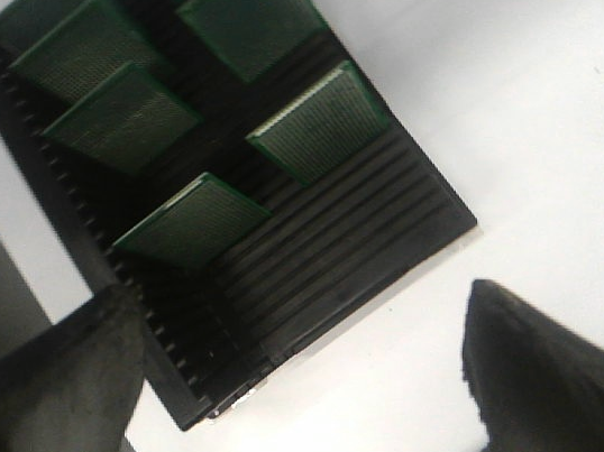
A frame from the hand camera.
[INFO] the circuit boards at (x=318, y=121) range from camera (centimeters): 28.0
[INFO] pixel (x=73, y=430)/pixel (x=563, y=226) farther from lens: pixel (x=563, y=226)
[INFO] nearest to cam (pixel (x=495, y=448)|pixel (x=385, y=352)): pixel (x=495, y=448)
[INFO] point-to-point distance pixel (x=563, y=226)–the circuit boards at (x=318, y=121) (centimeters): 16.8
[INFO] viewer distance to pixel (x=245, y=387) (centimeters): 32.4
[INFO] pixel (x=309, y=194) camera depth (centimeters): 32.7
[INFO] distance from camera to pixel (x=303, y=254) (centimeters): 32.7
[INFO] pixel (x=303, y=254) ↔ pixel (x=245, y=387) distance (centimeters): 8.3
